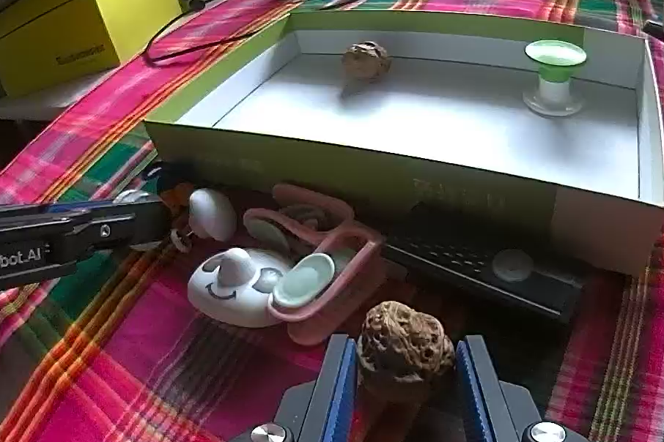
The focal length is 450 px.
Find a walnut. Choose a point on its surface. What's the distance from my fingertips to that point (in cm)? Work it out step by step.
Where the fingertips would meet: pixel (404, 359), depth ≈ 12.9 cm
Walnut: pixel (402, 350), depth ≈ 11.8 cm
Ahead = object depth - fingertip depth = 11.8 - 12.9 = -1.1 cm
Right of the fingertips ≈ -0.1 cm
Down from the fingertips ≈ -0.6 cm
Total distance = √(ahead² + right² + down²) = √((-1.1)² + (-0.1)² + (-0.6)²) = 1.3 cm
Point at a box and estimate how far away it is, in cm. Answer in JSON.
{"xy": [93, 17], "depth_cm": 35.5}
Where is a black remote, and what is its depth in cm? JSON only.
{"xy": [451, 248], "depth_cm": 14.5}
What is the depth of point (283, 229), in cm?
17.0
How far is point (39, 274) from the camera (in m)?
0.107
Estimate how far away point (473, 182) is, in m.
0.149
